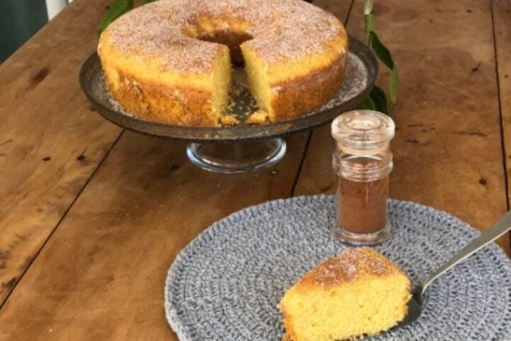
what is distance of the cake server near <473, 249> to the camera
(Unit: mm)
Around 1111 mm
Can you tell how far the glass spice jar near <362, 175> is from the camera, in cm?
Around 115.5 cm
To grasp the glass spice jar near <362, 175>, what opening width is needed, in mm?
Around 46 mm
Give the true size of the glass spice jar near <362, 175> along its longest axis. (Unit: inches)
Around 4.7 in
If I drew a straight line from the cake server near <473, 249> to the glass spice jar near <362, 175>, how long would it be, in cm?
Around 12.2 cm
